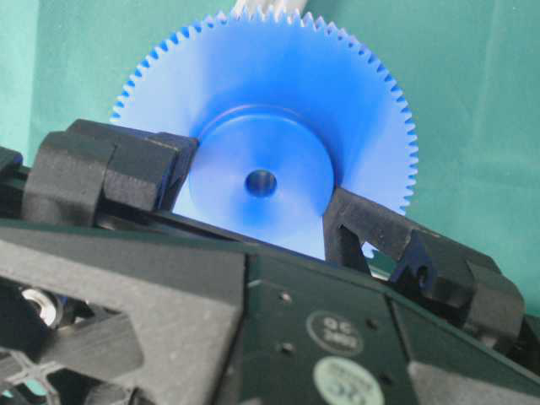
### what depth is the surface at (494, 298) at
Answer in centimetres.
I'd say 12.5 centimetres.

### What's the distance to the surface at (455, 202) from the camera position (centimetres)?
Looks like 31.4 centimetres.

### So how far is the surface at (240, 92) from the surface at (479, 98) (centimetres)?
Roughly 19.1 centimetres.

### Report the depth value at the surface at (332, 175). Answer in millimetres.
It's roughly 176 millimetres from the lens.

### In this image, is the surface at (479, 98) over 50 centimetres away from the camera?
No

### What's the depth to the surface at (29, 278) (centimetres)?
I'd say 9.3 centimetres.

